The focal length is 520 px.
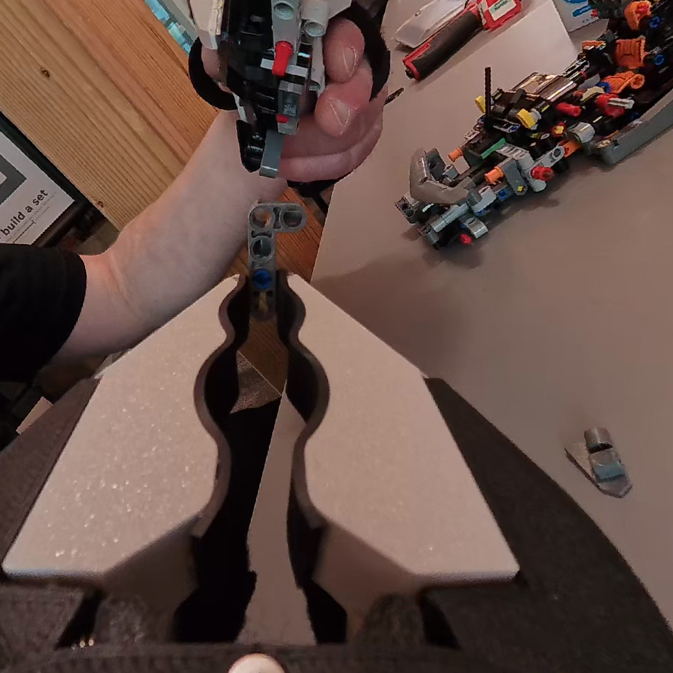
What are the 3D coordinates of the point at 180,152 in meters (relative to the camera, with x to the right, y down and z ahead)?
(-0.195, -0.223, 0.605)

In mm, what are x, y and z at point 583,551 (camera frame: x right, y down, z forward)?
(30, 27, 72)

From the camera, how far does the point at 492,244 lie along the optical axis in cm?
32.0

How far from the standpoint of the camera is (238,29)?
16.2 cm

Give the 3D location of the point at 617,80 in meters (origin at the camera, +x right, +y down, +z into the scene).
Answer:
(0.151, -0.143, 0.315)

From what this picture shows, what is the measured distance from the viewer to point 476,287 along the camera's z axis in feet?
0.980

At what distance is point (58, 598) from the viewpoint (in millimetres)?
57

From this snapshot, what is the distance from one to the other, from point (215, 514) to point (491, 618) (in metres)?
0.035

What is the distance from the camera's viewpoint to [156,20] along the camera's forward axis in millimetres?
647

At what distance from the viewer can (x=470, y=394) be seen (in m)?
0.246

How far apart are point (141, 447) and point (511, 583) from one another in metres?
0.053

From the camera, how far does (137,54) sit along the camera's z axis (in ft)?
1.932

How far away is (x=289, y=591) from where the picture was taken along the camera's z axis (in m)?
0.225

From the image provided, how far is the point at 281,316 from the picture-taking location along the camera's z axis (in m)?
0.125
